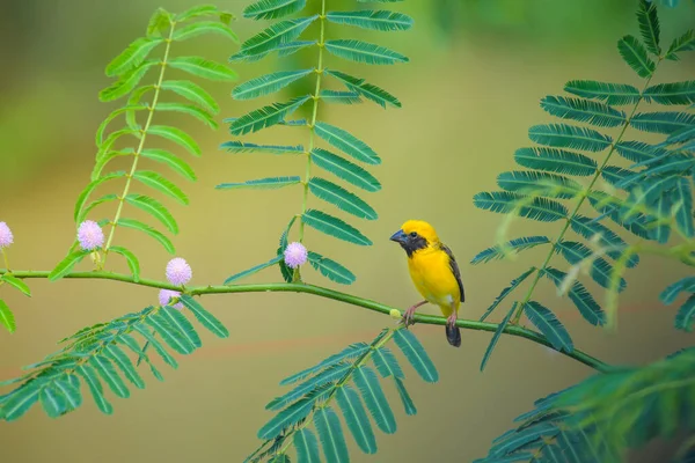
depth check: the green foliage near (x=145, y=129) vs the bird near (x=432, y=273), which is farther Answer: the bird
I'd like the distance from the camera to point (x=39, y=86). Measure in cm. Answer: approximately 146.2 cm
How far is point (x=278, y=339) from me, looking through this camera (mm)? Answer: approximately 1518 mm
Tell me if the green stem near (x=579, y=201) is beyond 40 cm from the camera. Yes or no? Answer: yes
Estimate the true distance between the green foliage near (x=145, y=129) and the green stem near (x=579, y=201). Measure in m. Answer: approximately 0.378 m
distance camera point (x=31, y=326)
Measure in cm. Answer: approximately 145.8 cm
